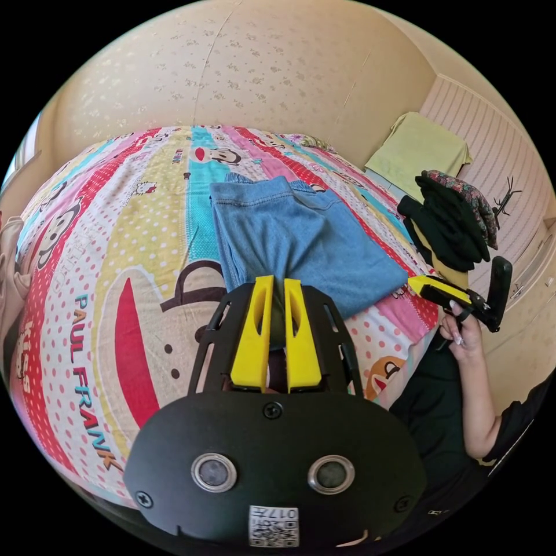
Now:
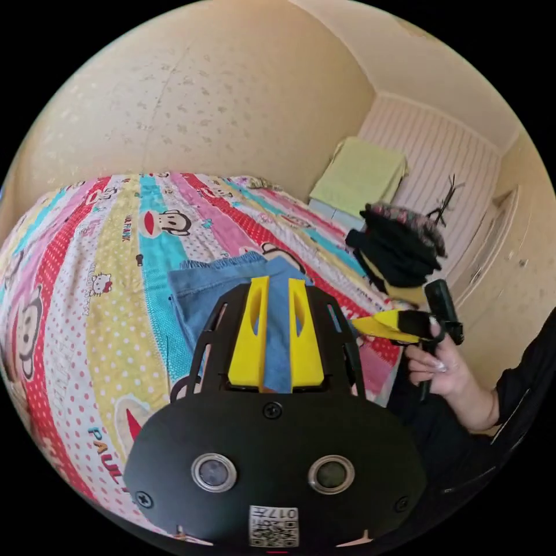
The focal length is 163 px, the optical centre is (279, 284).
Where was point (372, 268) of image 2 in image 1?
[420, 238]
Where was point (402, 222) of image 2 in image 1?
[458, 191]
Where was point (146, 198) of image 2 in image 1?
[198, 141]
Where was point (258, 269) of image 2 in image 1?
[305, 196]
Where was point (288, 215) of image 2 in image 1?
[341, 173]
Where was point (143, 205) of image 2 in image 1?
[194, 144]
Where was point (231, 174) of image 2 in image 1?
[285, 131]
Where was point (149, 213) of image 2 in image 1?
[200, 148]
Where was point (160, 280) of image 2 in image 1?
[203, 188]
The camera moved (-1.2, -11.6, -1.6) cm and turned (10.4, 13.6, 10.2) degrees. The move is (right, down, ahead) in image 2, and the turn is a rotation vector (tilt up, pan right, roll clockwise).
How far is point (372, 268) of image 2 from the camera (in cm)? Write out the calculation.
In image 1: (420, 238)
Lens distortion: too large to triangulate
Depth by eye: about 75.8 cm
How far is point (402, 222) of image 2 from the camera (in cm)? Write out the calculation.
In image 1: (458, 191)
Lens distortion: too large to triangulate
Depth by eye: about 54.4 cm
